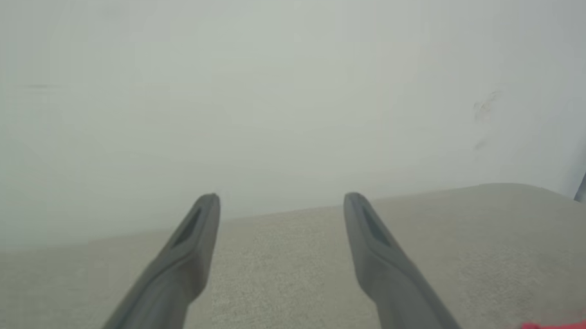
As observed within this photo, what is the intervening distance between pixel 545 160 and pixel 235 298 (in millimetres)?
921

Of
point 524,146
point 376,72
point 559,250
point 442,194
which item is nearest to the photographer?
point 559,250

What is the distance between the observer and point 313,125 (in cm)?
57.7

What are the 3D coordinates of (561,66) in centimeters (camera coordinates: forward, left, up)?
(72.7, -62.3, 22.9)

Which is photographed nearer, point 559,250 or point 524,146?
point 559,250

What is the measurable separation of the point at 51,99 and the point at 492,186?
0.699 m

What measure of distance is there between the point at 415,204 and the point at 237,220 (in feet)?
0.851

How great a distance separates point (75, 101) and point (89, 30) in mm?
99

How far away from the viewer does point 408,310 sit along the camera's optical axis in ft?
0.213

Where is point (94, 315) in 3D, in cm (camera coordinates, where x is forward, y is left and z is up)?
(25.7, 16.8, -12.8)

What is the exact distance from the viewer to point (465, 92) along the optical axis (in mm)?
667

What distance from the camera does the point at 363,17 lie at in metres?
0.541

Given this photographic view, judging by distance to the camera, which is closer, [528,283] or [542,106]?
[528,283]

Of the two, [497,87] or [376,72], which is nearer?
[376,72]

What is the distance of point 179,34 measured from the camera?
1.504 feet

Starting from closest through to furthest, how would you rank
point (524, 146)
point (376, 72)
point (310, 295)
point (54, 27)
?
point (310, 295) → point (54, 27) → point (376, 72) → point (524, 146)

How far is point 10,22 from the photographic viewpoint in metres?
0.390

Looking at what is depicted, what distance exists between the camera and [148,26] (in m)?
0.443

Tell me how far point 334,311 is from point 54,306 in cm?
24.6

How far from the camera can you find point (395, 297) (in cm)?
6.9

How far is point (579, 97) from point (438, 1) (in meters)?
0.514

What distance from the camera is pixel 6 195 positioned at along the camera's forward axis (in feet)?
1.476

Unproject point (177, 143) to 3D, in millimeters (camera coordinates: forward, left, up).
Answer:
(507, 185, 34)
